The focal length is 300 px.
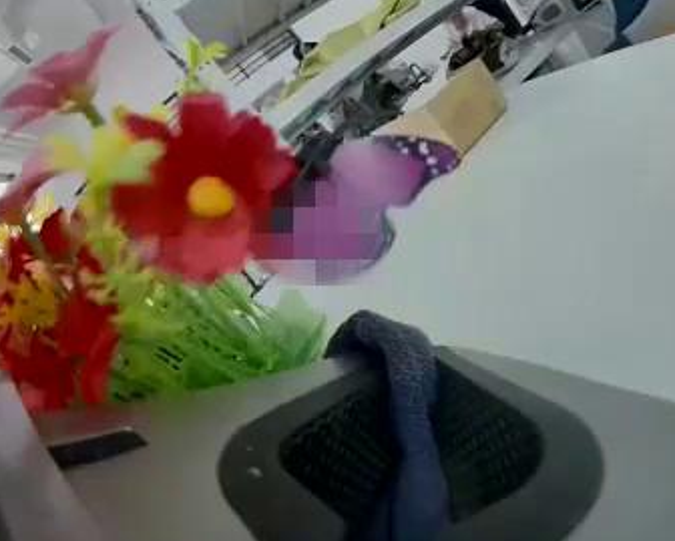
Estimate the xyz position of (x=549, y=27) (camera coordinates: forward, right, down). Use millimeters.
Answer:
(927, 992, -1168)

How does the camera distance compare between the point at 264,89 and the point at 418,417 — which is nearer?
the point at 418,417

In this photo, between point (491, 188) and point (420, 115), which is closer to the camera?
point (491, 188)

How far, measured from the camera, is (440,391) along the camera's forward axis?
97mm

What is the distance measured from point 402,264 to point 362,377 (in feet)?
0.646

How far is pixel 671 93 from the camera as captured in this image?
0.112m

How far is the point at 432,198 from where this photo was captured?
325 mm

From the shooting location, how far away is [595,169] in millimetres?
149

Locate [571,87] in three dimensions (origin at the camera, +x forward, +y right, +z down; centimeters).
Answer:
(23.5, 26.1, -20.1)

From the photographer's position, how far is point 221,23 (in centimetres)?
83.0

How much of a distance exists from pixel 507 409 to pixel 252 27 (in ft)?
4.754

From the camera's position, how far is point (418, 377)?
0.095m

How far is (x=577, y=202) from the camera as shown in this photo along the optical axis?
149 millimetres

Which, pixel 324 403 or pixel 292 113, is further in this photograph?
pixel 292 113

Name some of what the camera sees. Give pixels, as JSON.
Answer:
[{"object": "cloth", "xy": [394, 469]}]

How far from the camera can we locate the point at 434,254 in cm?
24.6

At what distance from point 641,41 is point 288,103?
1.005 metres

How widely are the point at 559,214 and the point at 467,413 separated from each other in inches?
5.79
